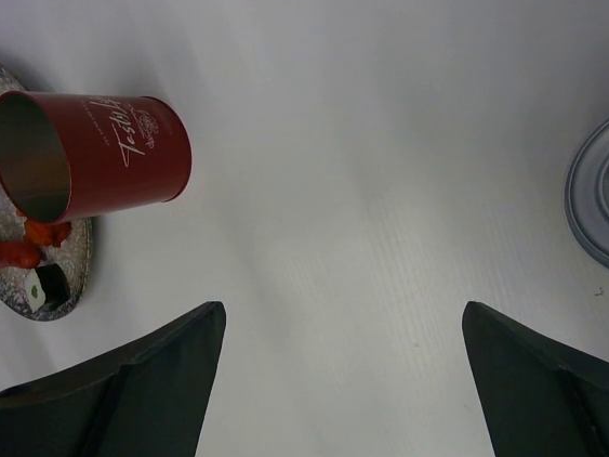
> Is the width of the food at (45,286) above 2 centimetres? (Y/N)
Y.
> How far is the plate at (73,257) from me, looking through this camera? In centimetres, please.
43 centimetres.
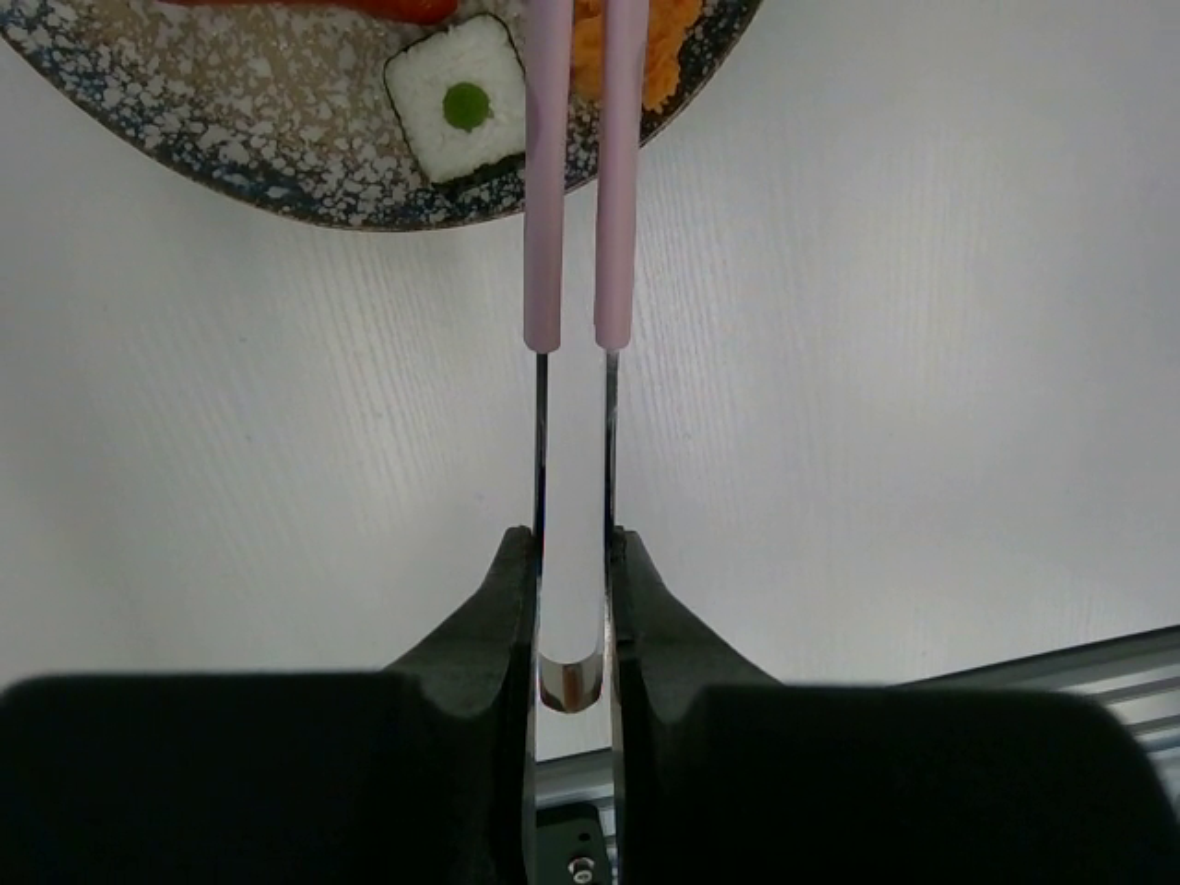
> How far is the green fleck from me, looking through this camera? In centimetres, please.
22 centimetres.
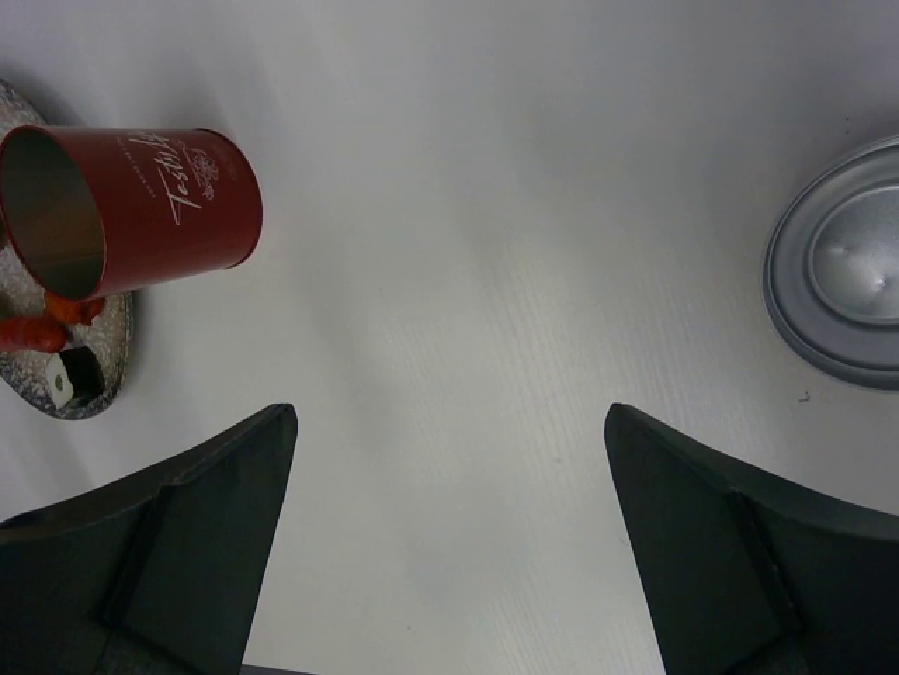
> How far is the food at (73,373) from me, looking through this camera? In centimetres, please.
43 centimetres.
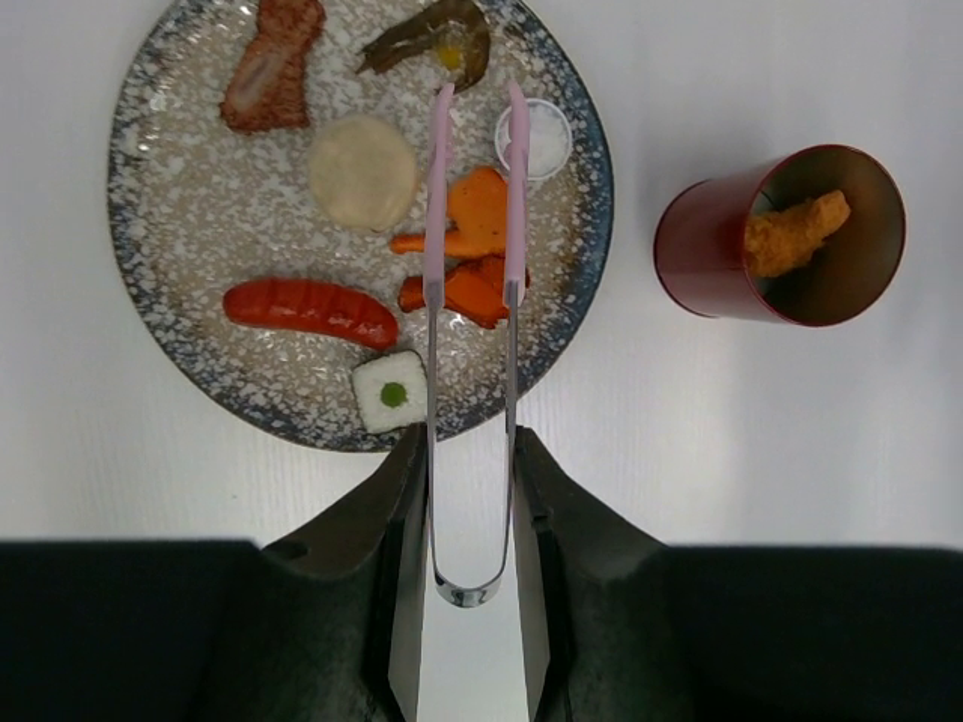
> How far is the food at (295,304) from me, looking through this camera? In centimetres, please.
31 centimetres.
